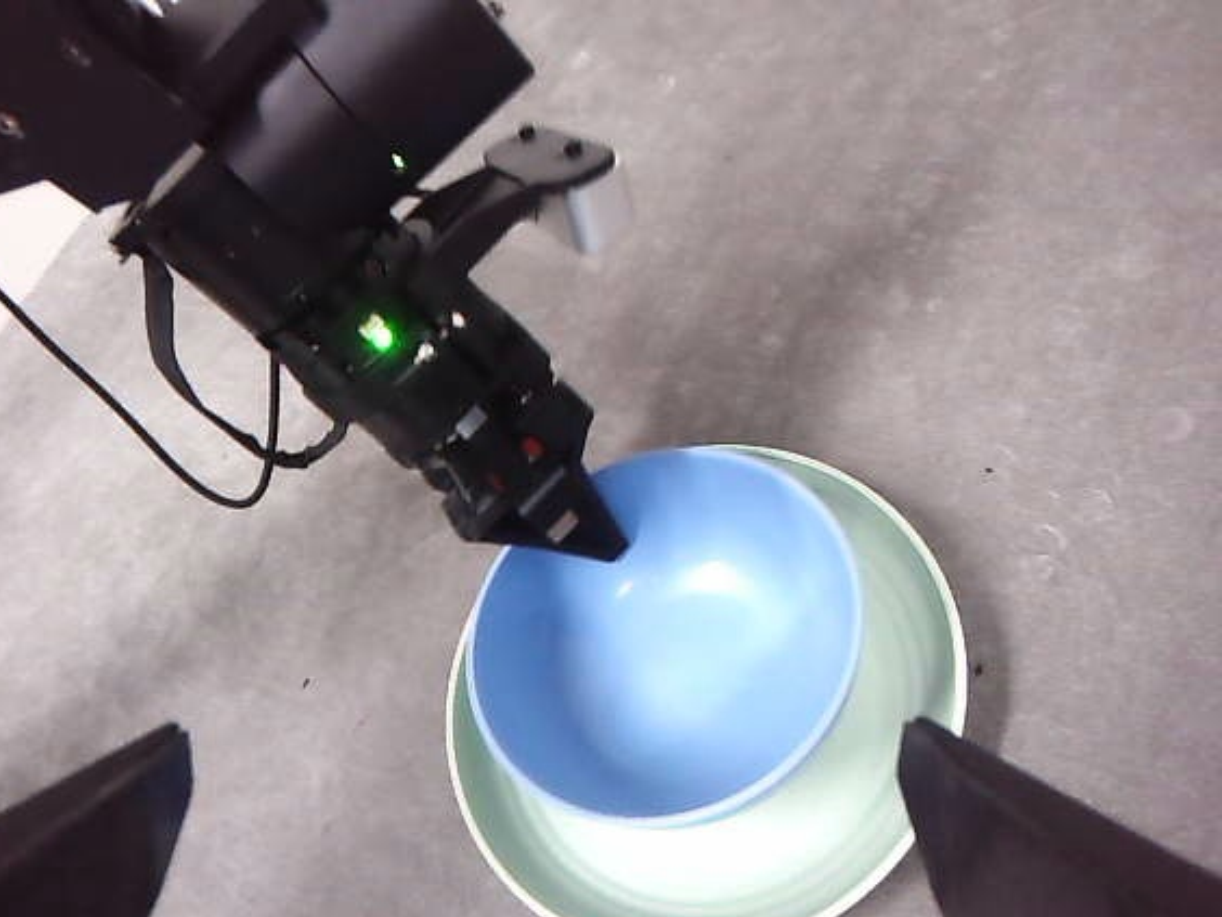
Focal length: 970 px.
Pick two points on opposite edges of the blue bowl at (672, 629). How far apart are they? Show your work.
Actual size ≈ 13.8 cm
Opposite edges: (525, 783), (813, 495)
Size in pixels = √((813 - 525)² + (783 - 495)²) = 407 px
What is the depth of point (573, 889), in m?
0.365
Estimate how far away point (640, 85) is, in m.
0.586
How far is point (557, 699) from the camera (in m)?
0.370
